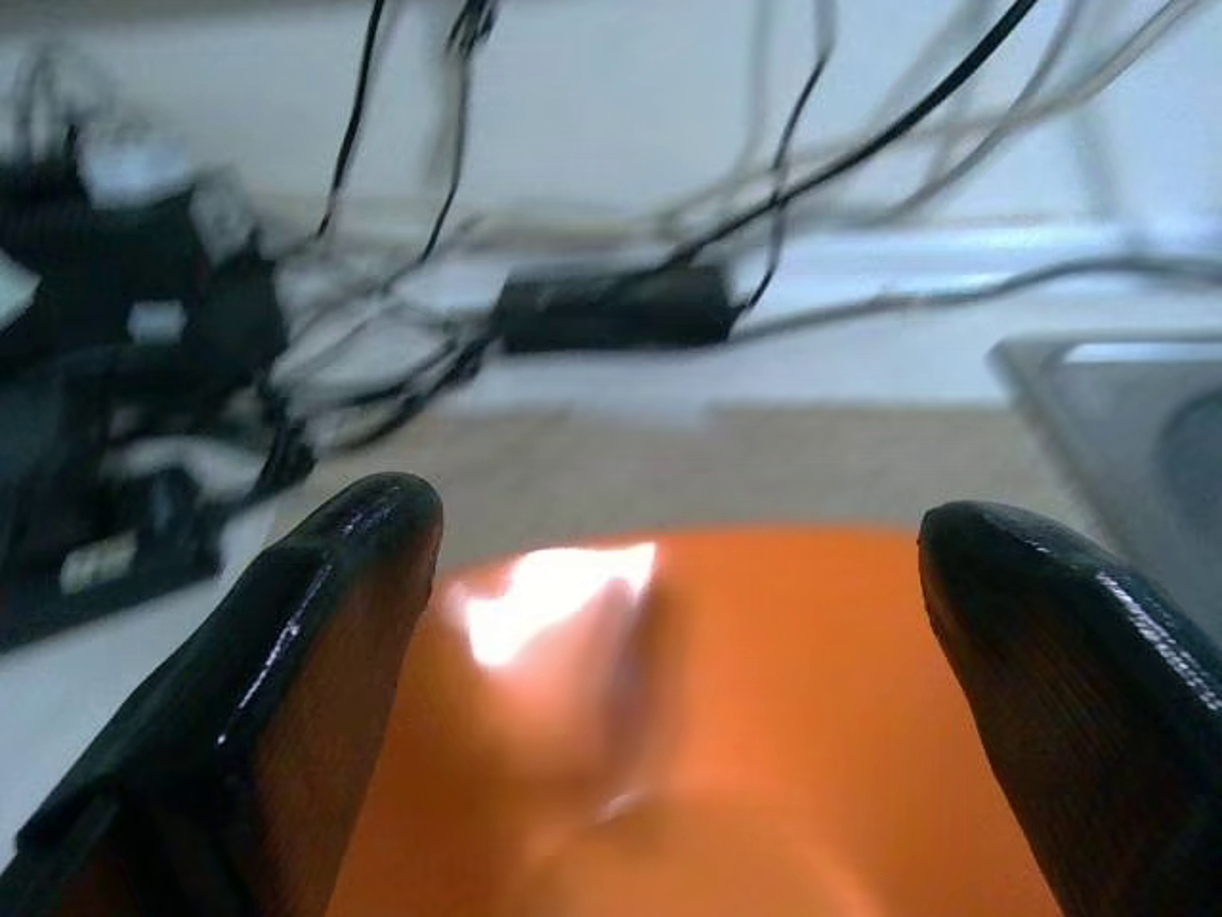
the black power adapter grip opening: 4.4 centimeters.
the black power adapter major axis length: 13.9 centimeters.
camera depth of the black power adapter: 43.8 centimeters.
